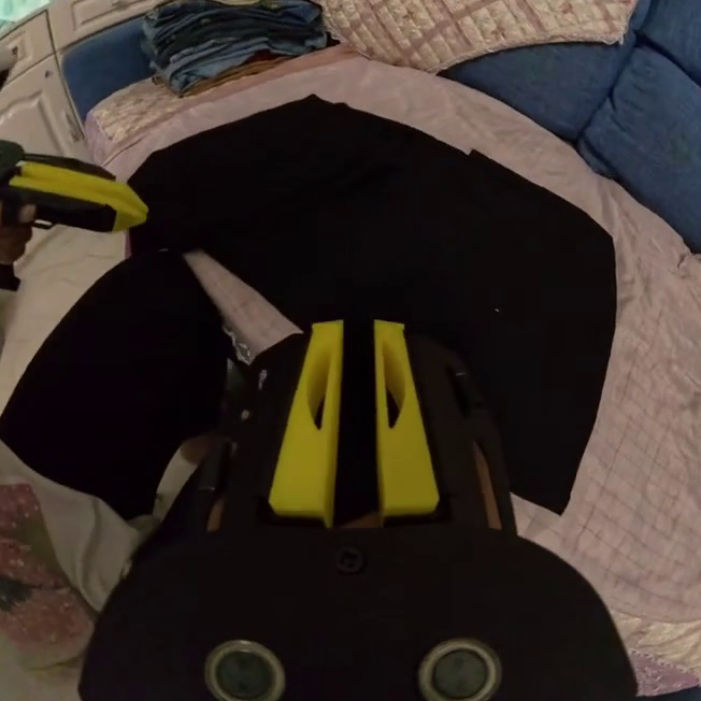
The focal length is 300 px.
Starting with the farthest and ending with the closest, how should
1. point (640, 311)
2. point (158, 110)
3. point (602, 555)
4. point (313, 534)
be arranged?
point (158, 110), point (640, 311), point (602, 555), point (313, 534)

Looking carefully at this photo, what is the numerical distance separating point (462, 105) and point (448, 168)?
1.265ft

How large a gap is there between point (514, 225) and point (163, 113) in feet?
3.187

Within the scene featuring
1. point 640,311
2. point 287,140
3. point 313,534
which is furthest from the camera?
point 287,140

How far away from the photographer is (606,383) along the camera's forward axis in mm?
330

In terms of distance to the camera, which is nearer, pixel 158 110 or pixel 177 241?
pixel 177 241

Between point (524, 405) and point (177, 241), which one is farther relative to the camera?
point (177, 241)

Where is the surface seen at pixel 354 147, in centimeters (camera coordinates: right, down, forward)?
(0.1, -38.4, 49.9)

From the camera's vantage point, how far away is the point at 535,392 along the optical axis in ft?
1.078

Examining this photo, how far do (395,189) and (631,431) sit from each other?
52.8 cm

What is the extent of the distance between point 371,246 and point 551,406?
1.055 ft

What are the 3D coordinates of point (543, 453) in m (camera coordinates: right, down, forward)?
(0.221, 0.123, 0.296)

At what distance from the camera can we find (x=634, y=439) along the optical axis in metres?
0.295

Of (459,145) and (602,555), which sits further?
(459,145)

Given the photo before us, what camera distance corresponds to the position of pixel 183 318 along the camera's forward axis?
35.7cm

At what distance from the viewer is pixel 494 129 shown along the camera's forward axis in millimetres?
599

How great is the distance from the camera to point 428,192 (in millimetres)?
461

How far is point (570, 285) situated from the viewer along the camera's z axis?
39.4 cm

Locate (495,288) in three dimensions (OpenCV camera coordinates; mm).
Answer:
(201, -85, 386)

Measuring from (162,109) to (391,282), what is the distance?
0.936 meters

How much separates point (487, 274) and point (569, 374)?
0.182 m

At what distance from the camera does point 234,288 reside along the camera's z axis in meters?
0.386

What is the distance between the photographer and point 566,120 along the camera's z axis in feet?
1.910
